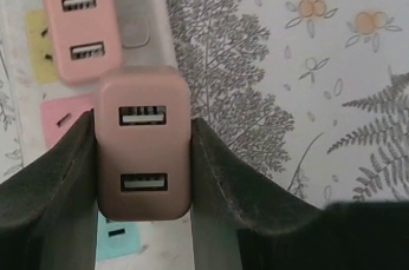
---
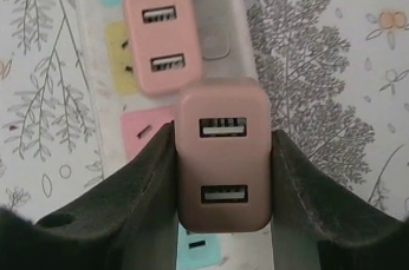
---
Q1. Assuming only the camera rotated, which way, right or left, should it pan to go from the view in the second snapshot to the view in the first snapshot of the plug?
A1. right

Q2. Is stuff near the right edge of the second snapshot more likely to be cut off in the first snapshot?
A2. no

